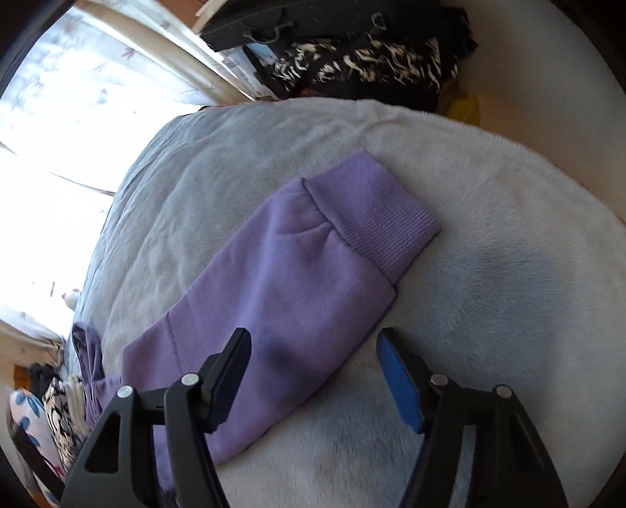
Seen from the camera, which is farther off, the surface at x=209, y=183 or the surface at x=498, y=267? the surface at x=209, y=183
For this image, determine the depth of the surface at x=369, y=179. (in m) about 0.135 metres
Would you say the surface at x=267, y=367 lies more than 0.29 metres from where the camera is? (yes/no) no
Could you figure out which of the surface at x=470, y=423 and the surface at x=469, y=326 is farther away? the surface at x=469, y=326
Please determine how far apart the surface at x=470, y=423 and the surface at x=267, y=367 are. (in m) about 0.106 metres
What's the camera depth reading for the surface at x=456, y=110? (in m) about 0.443 metres
